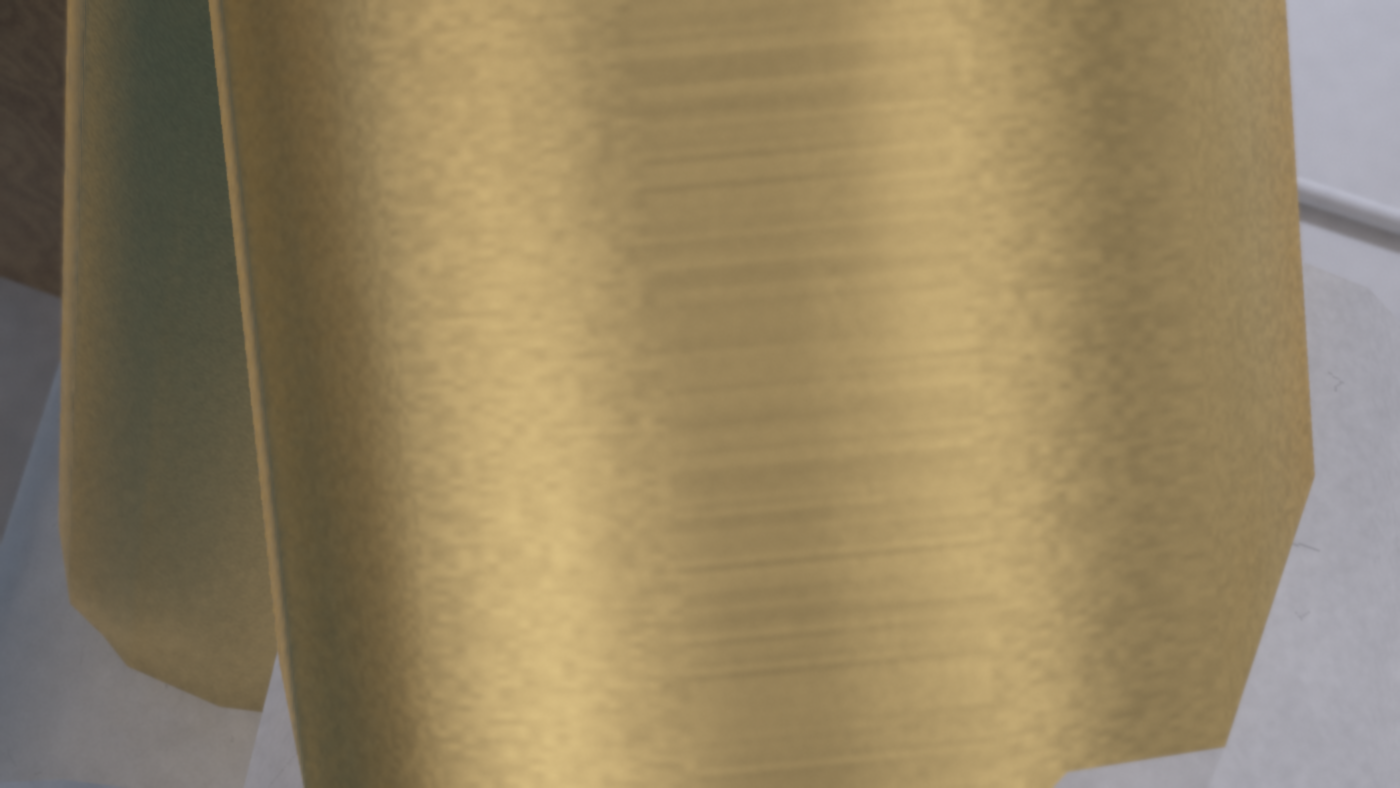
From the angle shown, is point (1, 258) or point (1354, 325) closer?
point (1354, 325)

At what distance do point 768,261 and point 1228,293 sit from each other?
3.5 centimetres

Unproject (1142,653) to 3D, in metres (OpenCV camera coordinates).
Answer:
(0.029, 0.017, 0.149)

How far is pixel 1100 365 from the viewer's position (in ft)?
0.480

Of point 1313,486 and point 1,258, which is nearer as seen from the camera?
point 1313,486

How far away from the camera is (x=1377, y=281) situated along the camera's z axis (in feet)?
2.155

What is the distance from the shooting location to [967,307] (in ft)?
0.464

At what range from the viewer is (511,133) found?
5.63 inches

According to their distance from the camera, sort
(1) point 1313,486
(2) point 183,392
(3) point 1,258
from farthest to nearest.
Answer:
1. (3) point 1,258
2. (2) point 183,392
3. (1) point 1313,486

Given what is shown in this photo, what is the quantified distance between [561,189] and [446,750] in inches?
1.52

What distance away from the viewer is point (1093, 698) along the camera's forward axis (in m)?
0.147

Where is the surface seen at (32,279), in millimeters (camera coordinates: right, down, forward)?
(-195, -33, 657)

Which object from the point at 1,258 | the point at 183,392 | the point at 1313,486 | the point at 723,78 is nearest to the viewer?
the point at 723,78

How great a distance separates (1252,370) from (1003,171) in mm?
28

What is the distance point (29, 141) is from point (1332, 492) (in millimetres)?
475

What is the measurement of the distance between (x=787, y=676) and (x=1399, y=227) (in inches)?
21.99

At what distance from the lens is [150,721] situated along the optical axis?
0.405 metres

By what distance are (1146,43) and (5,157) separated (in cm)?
49.7

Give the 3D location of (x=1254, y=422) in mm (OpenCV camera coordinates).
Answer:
(39, 2, 157)

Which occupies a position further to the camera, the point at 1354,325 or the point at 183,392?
the point at 183,392

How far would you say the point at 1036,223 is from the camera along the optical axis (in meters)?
0.144

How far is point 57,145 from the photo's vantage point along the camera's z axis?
57.7 cm

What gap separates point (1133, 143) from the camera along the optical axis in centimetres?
14.7
